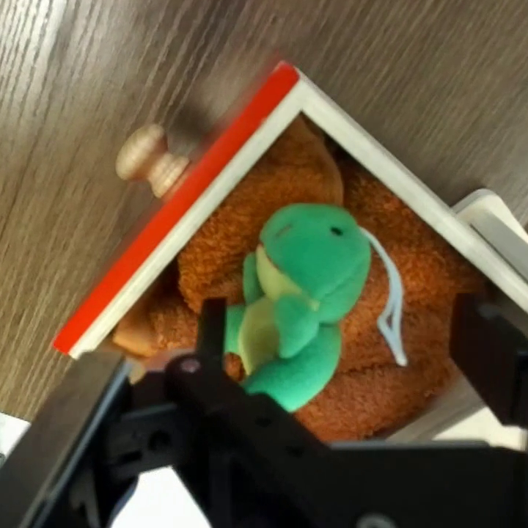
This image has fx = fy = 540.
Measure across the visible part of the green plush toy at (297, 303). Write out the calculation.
Actual size ≈ 3.2 cm
Opposite edges: (243, 285), (341, 318)
Size in pixels = √((341 - 243)² + (318 - 285)²) = 103 px
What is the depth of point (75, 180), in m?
0.245
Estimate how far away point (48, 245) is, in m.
0.260
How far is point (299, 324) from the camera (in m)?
0.140
